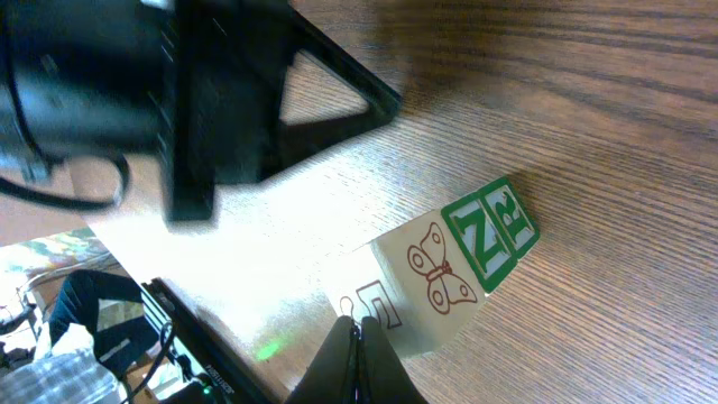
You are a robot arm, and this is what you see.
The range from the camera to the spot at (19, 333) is 67.0 in.
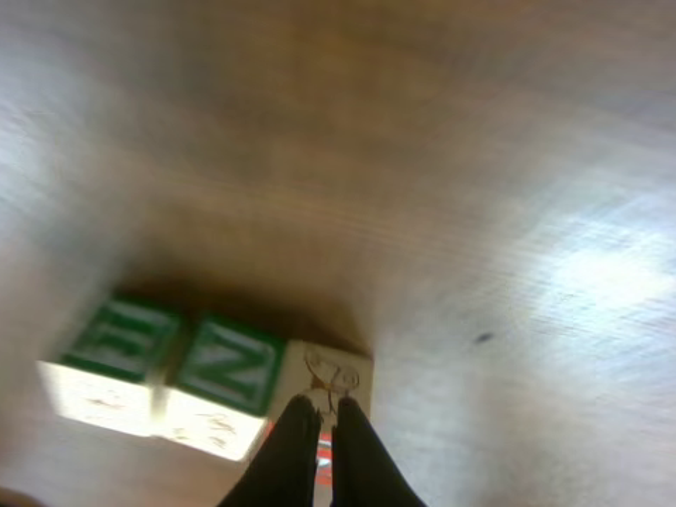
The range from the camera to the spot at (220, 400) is 5.0 in.
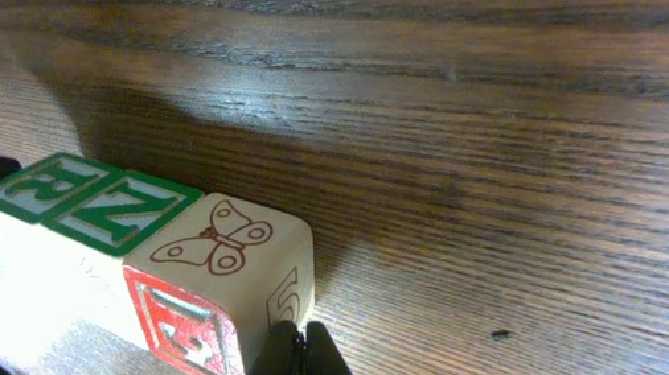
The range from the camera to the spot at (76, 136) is 5.1 in.
